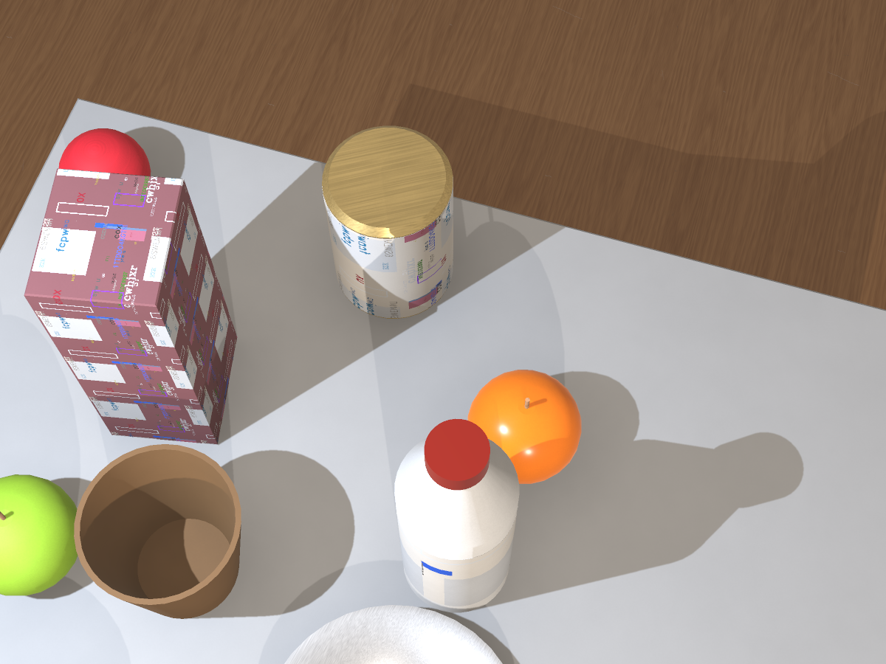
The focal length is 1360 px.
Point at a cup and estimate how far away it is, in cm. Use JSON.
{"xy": [162, 530], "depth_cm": 78.2}
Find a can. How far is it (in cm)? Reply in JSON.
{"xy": [390, 220], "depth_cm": 74.7}
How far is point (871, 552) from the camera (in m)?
0.778
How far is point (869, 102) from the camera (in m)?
1.689
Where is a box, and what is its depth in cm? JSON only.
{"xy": [134, 304], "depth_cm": 64.2}
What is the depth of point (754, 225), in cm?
161.4
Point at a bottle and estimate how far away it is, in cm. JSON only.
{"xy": [456, 516], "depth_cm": 63.7}
